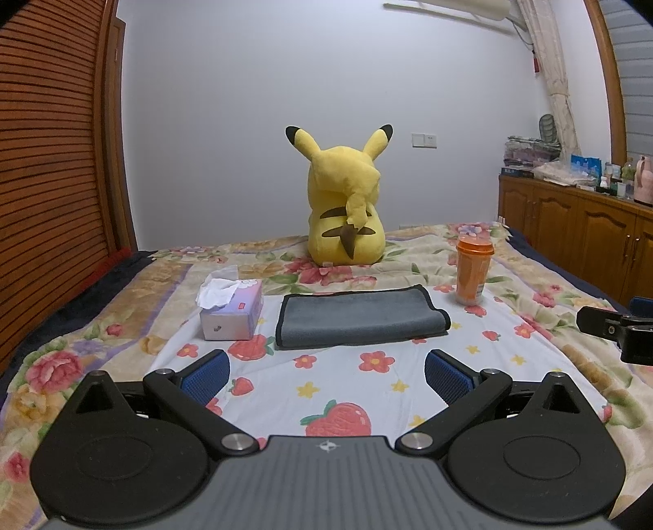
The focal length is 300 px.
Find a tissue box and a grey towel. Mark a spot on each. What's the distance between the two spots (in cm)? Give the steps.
Tissue box: pixel (231, 310), depth ≈ 50.2 cm
Grey towel: pixel (359, 318), depth ≈ 54.6 cm
Difference in the image plane ≈ 22.4 cm
Depth difference = 54.6 − 50.2 = 4.4 cm
Straight-line distance = √(difference in the image plane² + depth difference²) = √(22.4² + 4.4²) = 22.8 cm
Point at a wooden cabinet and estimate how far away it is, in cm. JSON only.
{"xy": [580, 232], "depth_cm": 115.8}
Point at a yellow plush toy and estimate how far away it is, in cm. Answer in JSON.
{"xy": [347, 216], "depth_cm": 85.3}
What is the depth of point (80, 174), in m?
0.639
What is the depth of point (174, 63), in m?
1.380
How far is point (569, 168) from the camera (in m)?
1.295
